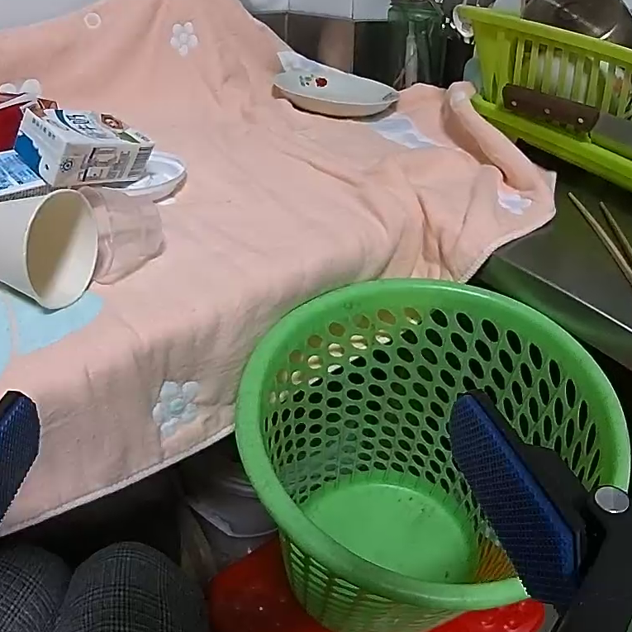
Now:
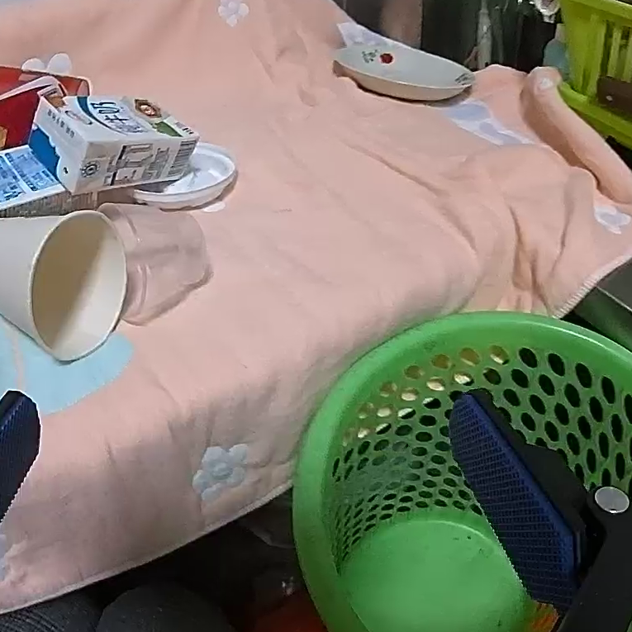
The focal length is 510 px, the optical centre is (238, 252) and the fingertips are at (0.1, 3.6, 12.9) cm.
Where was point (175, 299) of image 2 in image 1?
[137, 265]
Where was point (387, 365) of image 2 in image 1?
[312, 320]
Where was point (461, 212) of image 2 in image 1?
[374, 200]
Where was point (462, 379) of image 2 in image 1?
[382, 339]
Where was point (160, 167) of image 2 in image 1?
[122, 168]
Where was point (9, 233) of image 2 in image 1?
[3, 212]
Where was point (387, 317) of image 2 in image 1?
[309, 277]
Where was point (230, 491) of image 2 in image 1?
[184, 427]
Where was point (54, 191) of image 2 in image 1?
[37, 184]
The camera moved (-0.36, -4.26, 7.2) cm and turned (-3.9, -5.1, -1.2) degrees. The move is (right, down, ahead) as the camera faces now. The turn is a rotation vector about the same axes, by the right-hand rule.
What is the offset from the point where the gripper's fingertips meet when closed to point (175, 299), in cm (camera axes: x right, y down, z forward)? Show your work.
Same point in image 1: (137, 265)
Lens distortion: small
With the camera's turn undone = (137, 265) rotated by (3.9, 5.1, 1.2) degrees = (184, 229)
Parallax in y = 229 - 299 = -70 px
Pixels from centre = 229 - 252 = -23 px
Depth = (focal length * move down - pixels from centre * move ahead) / parallax = (510 * (-4.26) - (-23) * 7.2) / (-70) = (-2172.6 - (-165.6)) / (-70) = -2007 / (-70) = 28.7 cm
Right of the camera = (x - centre x) * depth / focal length = (175 - 238) * 28.7 / 510 = -3.5 cm
Down from the camera = (y - centre y) * depth / focal length = (299 - 252) * 28.7 / 510 = 2.6 cm
Offset = (right, down, depth) - fingertips = (-3.5, 2.6, 28.7) - (0.1, 3.6, 12.9) = (-3.6, -1.0, 15.8) cm
Would closing now pinch that exact spot? no
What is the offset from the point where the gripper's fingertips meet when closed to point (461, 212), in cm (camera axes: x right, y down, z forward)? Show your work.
Same point in image 1: (374, 200)
Lens distortion: large, but it has little effect on this depth
With the camera's turn undone = (374, 200) rotated by (3.9, 5.1, 1.2) degrees = (427, 166)
Parallax in y = 166 - 212 = -46 px
Pixels from centre = 166 - 252 = -86 px
Depth = (focal length * move down - pixels from centre * move ahead) / parallax = (510 * (-4.26) - (-86) * 7.2) / (-46) = (-2172.6 - (-619.2)) / (-46) = -1553.4 / (-46) = 33.8 cm
Right of the camera: about 15.8 cm
Down from the camera: about -2.8 cm
Offset = (right, down, depth) - fingertips = (15.8, -2.8, 33.8) - (0.1, 3.6, 12.9) = (15.7, -6.4, 20.9) cm
Would closing now pinch that exact spot? no
